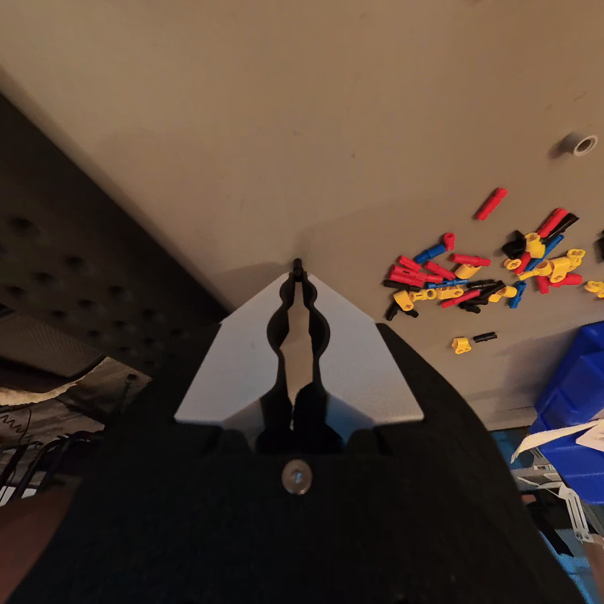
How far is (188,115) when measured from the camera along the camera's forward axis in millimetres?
98

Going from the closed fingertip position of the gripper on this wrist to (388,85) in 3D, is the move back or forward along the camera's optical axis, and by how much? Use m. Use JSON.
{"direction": "back", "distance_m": 0.059}

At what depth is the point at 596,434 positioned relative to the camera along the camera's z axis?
0.261 meters

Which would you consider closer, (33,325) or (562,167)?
(562,167)

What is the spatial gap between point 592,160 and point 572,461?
35.3 centimetres

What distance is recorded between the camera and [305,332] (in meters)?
0.204

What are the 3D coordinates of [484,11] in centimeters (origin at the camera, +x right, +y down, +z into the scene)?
(5.8, -9.2, 8.0)

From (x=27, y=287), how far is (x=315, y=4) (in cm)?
18.0

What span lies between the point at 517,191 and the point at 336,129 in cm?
9.5

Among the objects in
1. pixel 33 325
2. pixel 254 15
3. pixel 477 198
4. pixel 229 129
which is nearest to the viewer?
pixel 254 15

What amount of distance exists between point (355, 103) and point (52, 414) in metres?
2.872

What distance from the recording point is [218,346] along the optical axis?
0.282ft

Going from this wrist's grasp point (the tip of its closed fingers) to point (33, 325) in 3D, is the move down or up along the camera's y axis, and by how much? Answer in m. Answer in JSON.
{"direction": "down", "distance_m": 0.035}

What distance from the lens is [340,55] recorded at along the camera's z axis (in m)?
0.087

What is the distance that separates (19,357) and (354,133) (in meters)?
0.347

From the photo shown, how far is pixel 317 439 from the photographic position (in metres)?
0.259

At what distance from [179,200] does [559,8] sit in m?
0.153

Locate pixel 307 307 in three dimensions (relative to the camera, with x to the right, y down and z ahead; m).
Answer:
(0.003, 0.003, 0.129)

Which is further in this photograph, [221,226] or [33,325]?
[33,325]

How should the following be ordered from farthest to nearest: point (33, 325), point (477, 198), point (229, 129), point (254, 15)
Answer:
1. point (33, 325)
2. point (477, 198)
3. point (229, 129)
4. point (254, 15)

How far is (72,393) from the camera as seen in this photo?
173.7cm

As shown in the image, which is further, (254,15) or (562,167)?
(562,167)

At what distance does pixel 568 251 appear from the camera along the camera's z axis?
0.148m

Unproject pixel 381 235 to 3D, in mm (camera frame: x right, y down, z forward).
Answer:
(44, -37, 140)

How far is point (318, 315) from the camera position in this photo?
0.101 meters

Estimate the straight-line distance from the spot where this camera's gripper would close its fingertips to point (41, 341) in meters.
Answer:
0.253

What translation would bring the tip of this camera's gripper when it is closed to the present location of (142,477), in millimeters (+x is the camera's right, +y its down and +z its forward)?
(-33, 52, -99)
